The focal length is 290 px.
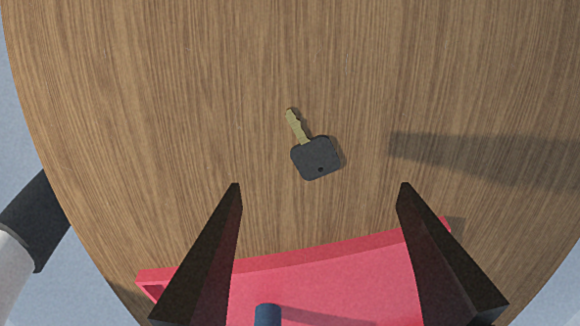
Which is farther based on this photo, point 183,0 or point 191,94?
point 191,94

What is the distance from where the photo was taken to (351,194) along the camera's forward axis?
8.22 inches

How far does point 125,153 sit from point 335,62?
157mm

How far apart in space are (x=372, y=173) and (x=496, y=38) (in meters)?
0.129

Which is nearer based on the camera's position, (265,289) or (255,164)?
(255,164)

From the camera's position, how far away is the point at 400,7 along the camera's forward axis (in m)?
0.140

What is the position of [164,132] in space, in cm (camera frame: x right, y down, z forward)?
(-8.4, -2.0, 18.2)

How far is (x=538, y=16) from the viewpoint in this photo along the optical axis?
0.431 ft

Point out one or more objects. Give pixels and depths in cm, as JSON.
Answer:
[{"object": "key", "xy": [312, 152], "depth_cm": 18.6}, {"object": "tray", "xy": [322, 291], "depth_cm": 27.0}]

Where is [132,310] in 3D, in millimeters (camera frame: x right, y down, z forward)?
(-210, 195, 315)

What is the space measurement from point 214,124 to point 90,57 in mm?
98

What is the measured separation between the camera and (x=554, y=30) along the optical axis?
0.135 meters

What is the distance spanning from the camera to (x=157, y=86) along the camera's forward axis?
0.165m

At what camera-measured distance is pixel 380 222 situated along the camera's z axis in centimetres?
22.5

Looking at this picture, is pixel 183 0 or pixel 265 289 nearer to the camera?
pixel 183 0

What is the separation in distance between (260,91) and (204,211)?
10.6 cm

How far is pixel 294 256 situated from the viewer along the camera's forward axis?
234mm

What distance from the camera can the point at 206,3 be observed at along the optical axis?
140 millimetres
